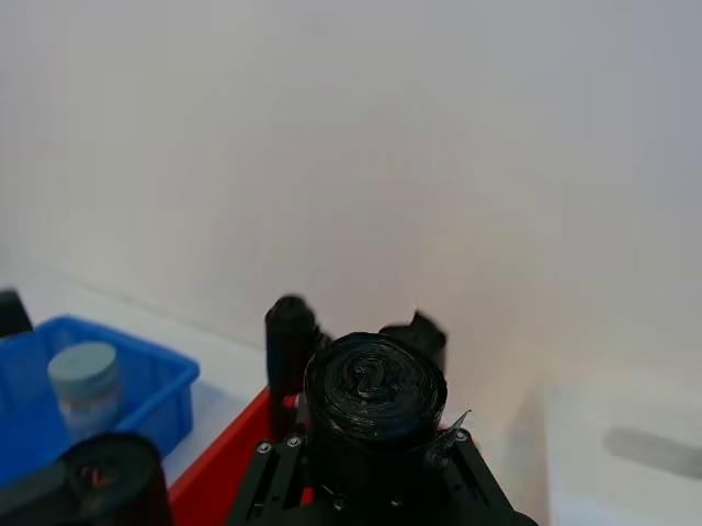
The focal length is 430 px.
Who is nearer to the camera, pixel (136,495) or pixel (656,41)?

Pixel (136,495).

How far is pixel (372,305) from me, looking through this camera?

Roughly 440 mm.

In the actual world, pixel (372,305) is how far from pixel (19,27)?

Roughly 520 mm.

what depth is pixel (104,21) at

Roughly 447 mm.

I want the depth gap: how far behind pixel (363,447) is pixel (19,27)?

Roughly 393 mm.

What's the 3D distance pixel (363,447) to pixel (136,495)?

Roughly 117 mm.

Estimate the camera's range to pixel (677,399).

Roughly 354 mm.

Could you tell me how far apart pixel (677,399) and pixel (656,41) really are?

Roughly 278 mm.

